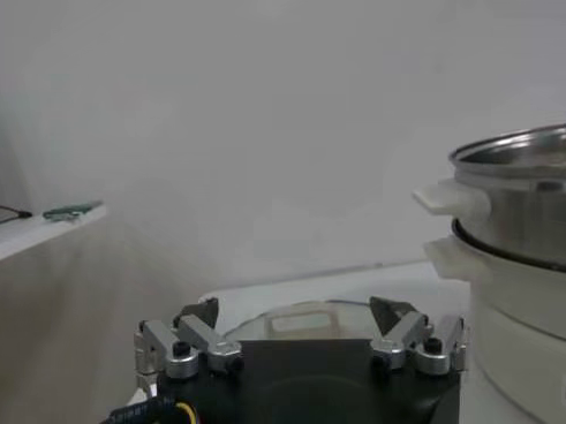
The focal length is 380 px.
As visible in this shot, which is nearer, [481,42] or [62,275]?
[481,42]

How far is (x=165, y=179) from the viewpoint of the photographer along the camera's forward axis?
27.90 inches

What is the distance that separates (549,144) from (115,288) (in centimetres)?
77.2

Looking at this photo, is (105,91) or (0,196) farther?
(0,196)

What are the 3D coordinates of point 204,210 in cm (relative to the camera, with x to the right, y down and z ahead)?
(-14.9, -0.3, 71.5)

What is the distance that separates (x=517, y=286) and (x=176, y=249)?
1.941ft

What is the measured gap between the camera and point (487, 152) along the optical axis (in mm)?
428

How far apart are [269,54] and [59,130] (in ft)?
1.39

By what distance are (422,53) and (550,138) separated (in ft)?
0.84

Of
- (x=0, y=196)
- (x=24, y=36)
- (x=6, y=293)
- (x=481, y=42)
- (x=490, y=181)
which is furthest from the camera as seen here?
(x=6, y=293)

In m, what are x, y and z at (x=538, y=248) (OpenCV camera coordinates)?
(0.183, 0.026, 0.272)

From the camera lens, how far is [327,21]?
61.7 cm

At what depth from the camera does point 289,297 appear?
25.19 inches

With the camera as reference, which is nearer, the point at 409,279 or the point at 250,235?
the point at 409,279

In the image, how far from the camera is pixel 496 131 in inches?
24.77

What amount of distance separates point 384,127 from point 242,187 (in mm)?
270

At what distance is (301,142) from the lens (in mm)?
667

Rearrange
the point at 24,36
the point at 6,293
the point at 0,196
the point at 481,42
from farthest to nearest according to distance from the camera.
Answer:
the point at 6,293
the point at 0,196
the point at 24,36
the point at 481,42

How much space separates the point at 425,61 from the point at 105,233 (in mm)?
666

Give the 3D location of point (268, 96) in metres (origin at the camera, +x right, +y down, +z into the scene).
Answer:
(-0.027, -0.199, 0.654)

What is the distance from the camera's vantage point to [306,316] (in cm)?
44.9

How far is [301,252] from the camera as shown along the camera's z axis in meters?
0.71

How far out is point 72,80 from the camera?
685mm
